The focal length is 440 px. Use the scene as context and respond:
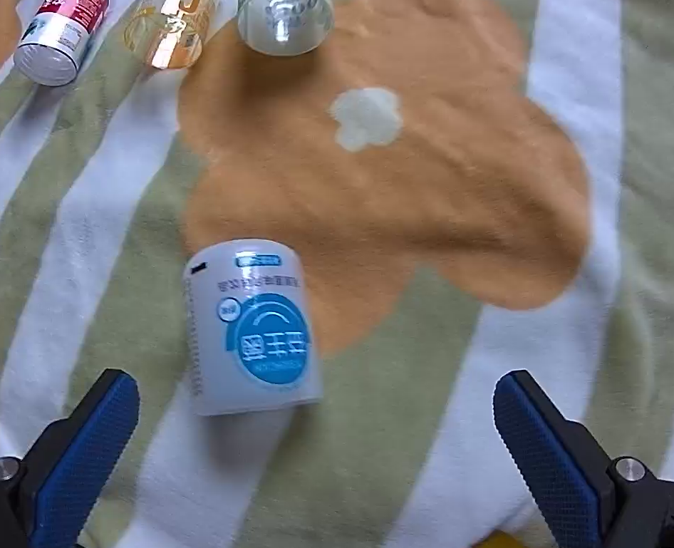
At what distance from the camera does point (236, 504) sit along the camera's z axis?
0.214 m

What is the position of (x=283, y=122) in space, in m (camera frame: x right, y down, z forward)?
(-0.033, -0.095, 0.263)

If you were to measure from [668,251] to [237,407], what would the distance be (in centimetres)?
24.7

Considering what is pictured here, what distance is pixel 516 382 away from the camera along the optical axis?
0.108m

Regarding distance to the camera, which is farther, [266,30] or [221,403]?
[266,30]

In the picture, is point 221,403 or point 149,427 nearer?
point 221,403

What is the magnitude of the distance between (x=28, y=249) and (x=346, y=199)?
241mm

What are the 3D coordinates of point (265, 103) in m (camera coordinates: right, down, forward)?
(-0.046, -0.111, 0.269)

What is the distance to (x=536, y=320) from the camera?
20.8 cm

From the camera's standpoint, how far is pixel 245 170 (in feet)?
0.850

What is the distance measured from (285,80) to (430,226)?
0.139m

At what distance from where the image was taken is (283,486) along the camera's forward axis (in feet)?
0.694

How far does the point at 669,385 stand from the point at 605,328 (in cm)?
5.8

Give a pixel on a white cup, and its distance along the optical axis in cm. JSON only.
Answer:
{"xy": [251, 329], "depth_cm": 18.1}

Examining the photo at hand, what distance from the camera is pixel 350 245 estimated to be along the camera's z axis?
0.238m

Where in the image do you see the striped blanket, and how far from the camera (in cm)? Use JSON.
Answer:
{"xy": [668, 165], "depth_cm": 21.4}

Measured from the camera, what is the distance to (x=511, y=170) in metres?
0.223

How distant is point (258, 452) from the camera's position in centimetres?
21.9

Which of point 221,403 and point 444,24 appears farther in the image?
point 444,24
